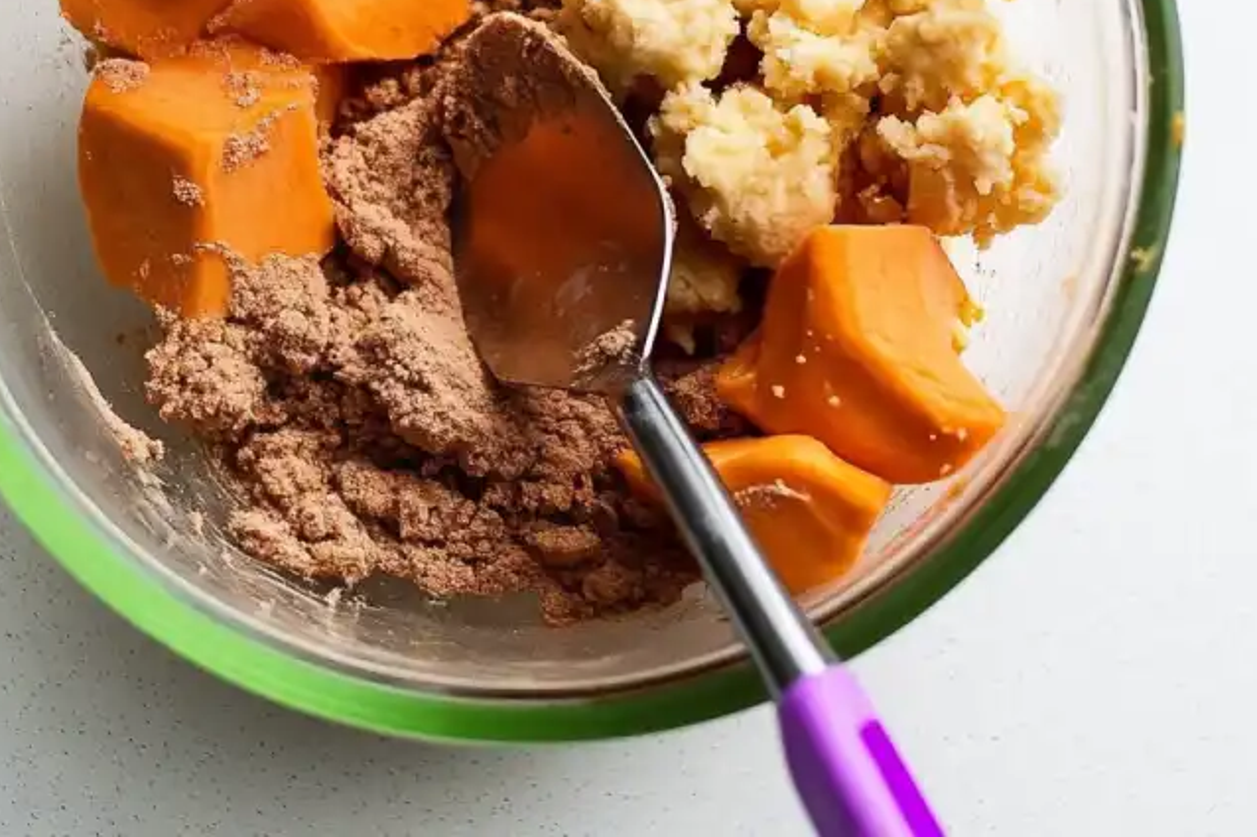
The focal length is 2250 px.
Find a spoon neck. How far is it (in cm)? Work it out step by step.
Location: (722, 540)
Endpoints: (631, 381), (802, 678)
Span in pixels = sqrt((802 - 631)^2 + (678 - 381)^2) = 343 px
Actual span ≈ 5.3 cm
Distance = focal length * actual span / span in pixels = 2250 * 5.3 / 343 = 34.8 cm
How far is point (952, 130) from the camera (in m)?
0.381
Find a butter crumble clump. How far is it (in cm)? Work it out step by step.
Location: (970, 160)
Endpoints: (867, 172), (1049, 146)
Span in pixels = sqrt((1049 - 867)^2 + (172 - 146)^2) = 184 px
Actual span ≈ 3.1 cm
Distance = focal length * actual span / span in pixels = 2250 * 3.1 / 184 = 37.9 cm
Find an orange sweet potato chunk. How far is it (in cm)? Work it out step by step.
Location: (867, 355)
Endpoints: (785, 260), (962, 465)
Span in pixels = sqrt((962 - 785)^2 + (465 - 260)^2) = 271 px
Actual span ≈ 4.5 cm
Distance = focal length * actual span / span in pixels = 2250 * 4.5 / 271 = 37.4 cm
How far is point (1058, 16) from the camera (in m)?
0.417
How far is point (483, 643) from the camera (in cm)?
39.7
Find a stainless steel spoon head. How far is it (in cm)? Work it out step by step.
Location: (554, 215)
Endpoints: (509, 16), (594, 388)
Span in pixels = sqrt((594 - 509)^2 + (388 - 16)^2) = 382 px
Actual span ≈ 6.7 cm
Distance = focal length * actual span / span in pixels = 2250 * 6.7 / 382 = 39.5 cm
